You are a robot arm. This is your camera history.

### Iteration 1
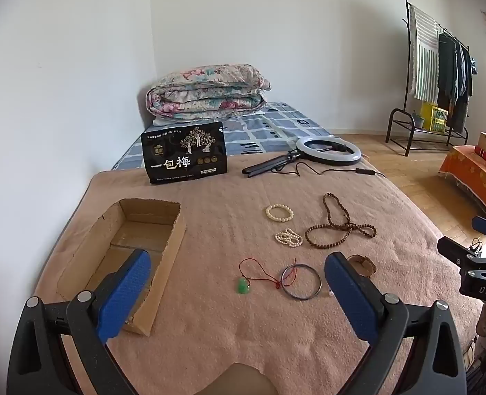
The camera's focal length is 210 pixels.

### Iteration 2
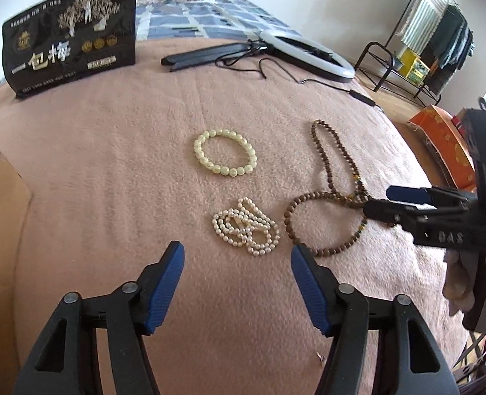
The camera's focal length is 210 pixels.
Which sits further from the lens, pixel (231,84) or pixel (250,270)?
Pixel (231,84)
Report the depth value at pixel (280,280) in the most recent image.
15.6 cm
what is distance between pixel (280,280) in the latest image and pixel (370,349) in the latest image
12.6 cm
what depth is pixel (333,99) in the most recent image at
32.6 cm
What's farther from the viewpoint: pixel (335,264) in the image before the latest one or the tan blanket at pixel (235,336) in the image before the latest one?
The tan blanket at pixel (235,336) in the image before the latest one
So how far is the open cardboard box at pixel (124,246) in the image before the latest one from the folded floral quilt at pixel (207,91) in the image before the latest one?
103.0 cm
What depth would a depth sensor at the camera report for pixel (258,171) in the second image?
20.3 cm
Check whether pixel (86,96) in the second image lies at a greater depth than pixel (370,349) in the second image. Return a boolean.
True
